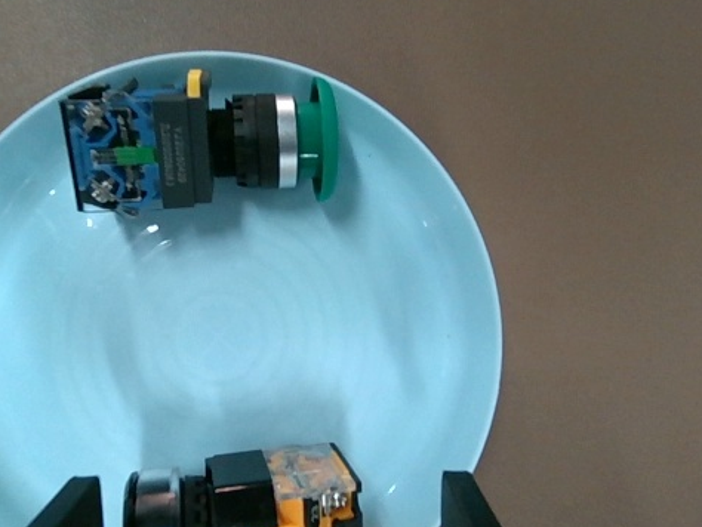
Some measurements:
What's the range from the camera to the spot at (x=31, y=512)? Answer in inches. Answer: I'd estimate 7.0 inches.
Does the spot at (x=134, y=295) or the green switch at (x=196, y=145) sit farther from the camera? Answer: That would be the spot at (x=134, y=295).
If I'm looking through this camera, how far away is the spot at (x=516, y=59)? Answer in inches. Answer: 8.5 inches, roughly.
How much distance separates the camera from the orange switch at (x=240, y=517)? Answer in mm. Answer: The depth is 160 millimeters.
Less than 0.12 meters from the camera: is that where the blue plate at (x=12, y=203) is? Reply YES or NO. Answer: NO
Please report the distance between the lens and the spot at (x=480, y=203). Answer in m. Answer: The camera is 0.210 meters from the spot at (x=480, y=203).
